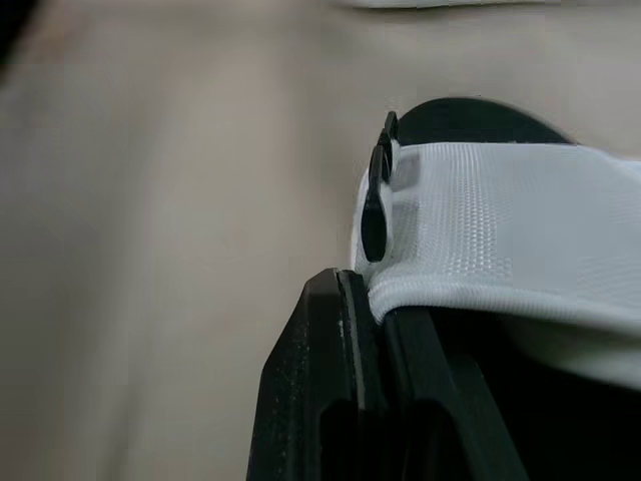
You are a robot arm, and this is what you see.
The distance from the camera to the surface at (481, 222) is 8.5 cm.
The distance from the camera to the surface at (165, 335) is 13.3 cm.
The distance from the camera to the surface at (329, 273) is 7.7 cm.
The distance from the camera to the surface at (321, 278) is 7.5 cm.
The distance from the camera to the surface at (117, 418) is 11.7 cm.
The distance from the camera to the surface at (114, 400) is 12.0 cm.
